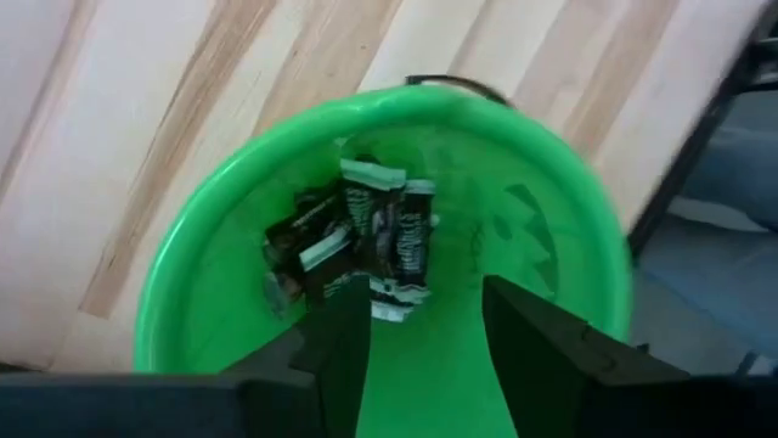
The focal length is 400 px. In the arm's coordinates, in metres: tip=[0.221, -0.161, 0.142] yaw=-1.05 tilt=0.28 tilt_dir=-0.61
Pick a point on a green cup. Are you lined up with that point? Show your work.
Green cup: at (231, 318)
Where the gripper would land: (365, 219)
Error right in the image ≈ -0.061 m
Error up in the image ≈ -0.025 m
Image right, in the arm's axes = (cos(yaw), sin(yaw)) = (cos(-1.05), sin(-1.05)) = (0.498, -0.867)
Image up, in the arm's axes = (-sin(yaw), cos(yaw)) = (0.867, 0.498)
Move = error right · image right + error up · image up = -0.061 · (0.498, -0.867) + (-0.025) · (0.867, 0.498) = (-0.052, 0.040) m
Target = tip + move = (0.221, -0.161) + (-0.052, 0.040) = (0.169, -0.121) m
Length of the move = √((-0.052)² + 0.040²) = 0.066 m
Lined up (within 0.02 m)? 0.066 ≥ 0.02, so no
